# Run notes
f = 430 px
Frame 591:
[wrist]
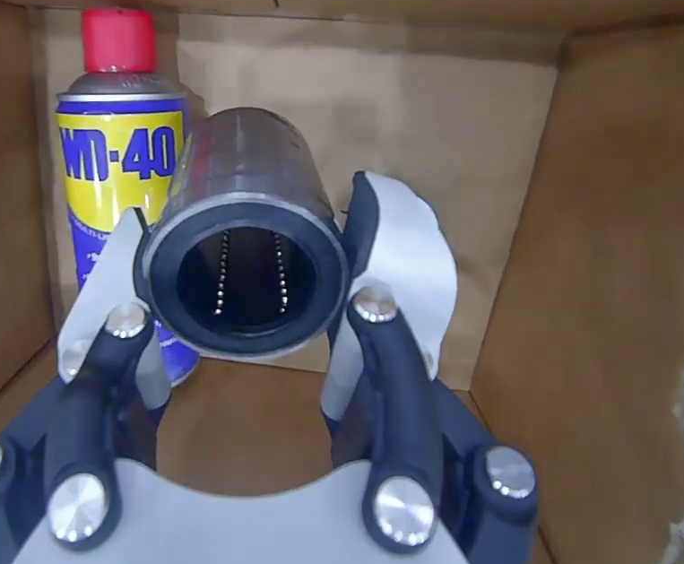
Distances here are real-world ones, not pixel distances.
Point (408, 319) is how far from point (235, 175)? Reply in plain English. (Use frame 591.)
As the crow flies, point (235, 175) to point (408, 319) is 4.8 cm.

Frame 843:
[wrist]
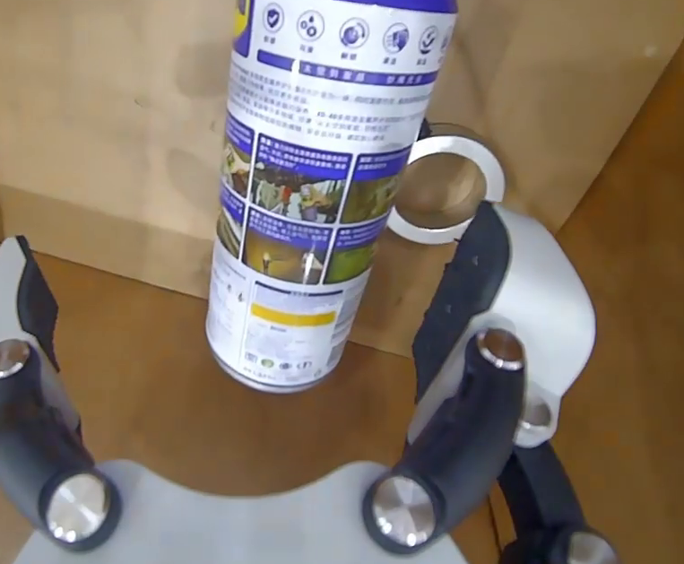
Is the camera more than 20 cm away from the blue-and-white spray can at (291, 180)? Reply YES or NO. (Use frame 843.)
NO.

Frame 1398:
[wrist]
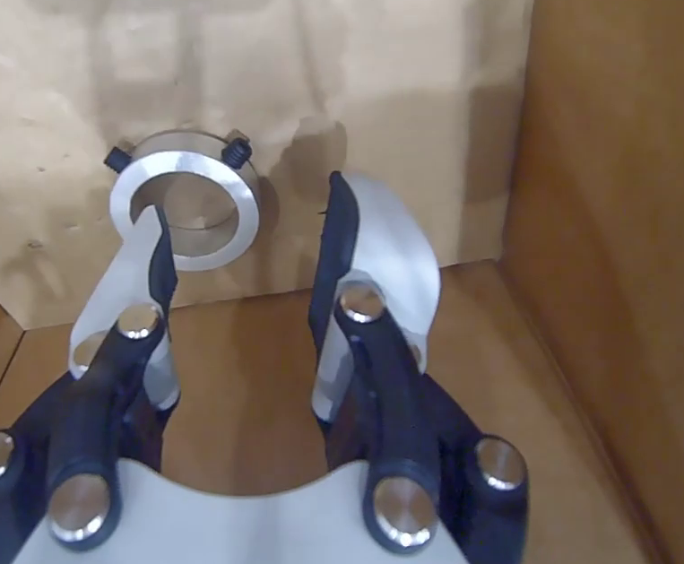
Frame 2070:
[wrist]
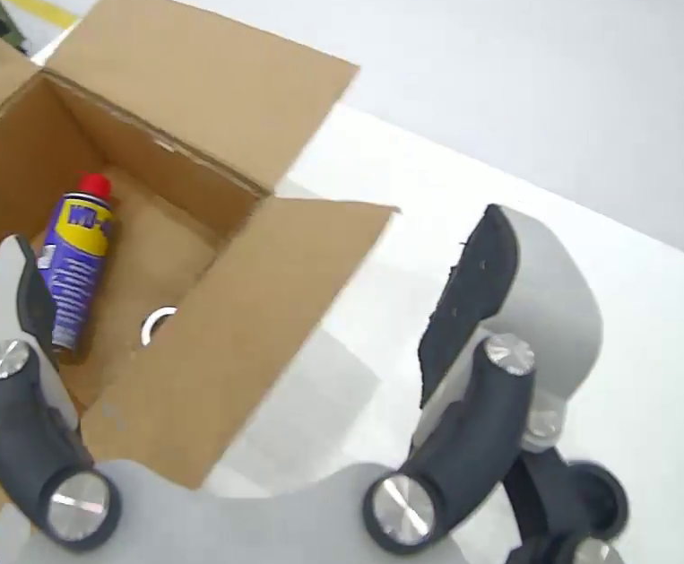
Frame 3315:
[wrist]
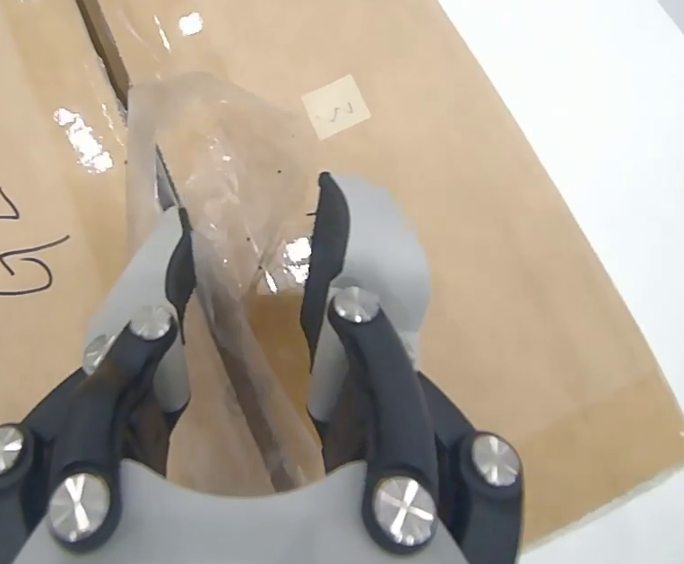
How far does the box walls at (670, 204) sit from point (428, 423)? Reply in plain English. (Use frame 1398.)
In the real scene, point (428, 423) and the box walls at (670, 204) are separated by 6.6 cm, point to point.

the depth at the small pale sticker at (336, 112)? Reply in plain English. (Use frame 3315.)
From the lens, the small pale sticker at (336, 112) is about 14.8 cm away.

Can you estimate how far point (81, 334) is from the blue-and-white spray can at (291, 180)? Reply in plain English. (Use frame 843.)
From the blue-and-white spray can at (291, 180) to point (81, 334) it is 14.6 cm.

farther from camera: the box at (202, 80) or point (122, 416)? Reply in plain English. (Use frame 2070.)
Between point (122, 416) and the box at (202, 80), the one that lies farther from the camera is the box at (202, 80).

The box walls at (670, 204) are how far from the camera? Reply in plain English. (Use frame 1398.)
The range from the camera to the box walls at (670, 204) is 9.1 cm.

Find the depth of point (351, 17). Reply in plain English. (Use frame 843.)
The camera sees point (351, 17) at a depth of 9.6 cm.

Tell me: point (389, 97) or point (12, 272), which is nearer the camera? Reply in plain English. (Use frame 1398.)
When point (389, 97) and point (12, 272) are compared by distance to the camera, the closer is point (389, 97).

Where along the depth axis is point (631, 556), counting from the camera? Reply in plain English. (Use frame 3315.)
The camera depth at point (631, 556) is 31.4 cm.

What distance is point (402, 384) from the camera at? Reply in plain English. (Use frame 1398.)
Point (402, 384) is at a depth of 7.9 cm.

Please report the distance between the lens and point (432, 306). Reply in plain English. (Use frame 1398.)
The estimated depth of point (432, 306) from the camera is 9.8 cm.

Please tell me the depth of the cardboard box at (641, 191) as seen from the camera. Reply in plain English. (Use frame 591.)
Along the camera's viewing axis, the cardboard box at (641, 191) is 17.3 cm out.

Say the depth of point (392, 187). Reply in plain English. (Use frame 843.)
Point (392, 187) appears at a camera distance of 13.8 cm.

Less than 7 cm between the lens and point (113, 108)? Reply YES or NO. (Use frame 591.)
NO.

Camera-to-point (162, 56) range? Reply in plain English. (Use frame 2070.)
Looking through the camera, point (162, 56) is about 33.2 cm away.

